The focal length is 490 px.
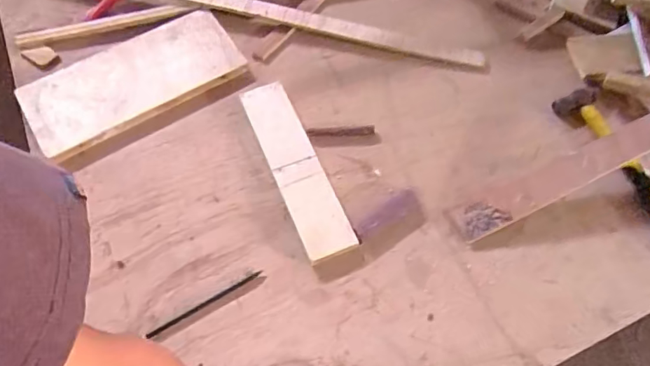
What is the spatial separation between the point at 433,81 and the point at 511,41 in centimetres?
16.3

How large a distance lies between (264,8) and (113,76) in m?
0.26

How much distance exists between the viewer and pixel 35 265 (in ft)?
0.74

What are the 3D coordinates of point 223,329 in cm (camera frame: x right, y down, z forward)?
(-12.4, 17.9, 60.1)

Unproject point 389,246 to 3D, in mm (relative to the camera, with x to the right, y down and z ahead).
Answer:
(84, 83, 640)

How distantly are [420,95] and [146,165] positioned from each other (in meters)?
0.41

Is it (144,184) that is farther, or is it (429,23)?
(429,23)

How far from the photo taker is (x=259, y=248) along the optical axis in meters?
0.65

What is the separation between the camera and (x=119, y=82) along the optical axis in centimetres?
75.3

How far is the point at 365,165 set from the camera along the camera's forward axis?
697 millimetres

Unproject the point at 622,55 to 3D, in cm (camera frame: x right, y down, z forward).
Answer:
(45.5, -19.5, 75.3)

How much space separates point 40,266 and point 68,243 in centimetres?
2.1

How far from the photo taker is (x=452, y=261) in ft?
2.08

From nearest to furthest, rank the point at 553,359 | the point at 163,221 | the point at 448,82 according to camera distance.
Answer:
the point at 553,359, the point at 163,221, the point at 448,82

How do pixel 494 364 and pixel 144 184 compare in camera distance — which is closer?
pixel 494 364

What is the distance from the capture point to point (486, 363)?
1.901 feet

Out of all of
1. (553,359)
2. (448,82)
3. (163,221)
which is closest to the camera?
(553,359)

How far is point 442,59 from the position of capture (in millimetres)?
786

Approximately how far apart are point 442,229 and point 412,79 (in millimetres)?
245

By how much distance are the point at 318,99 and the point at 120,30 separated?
343 mm

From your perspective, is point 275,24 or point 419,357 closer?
point 419,357

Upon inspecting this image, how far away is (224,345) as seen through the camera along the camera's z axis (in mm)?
590

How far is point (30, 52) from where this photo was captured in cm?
77.6
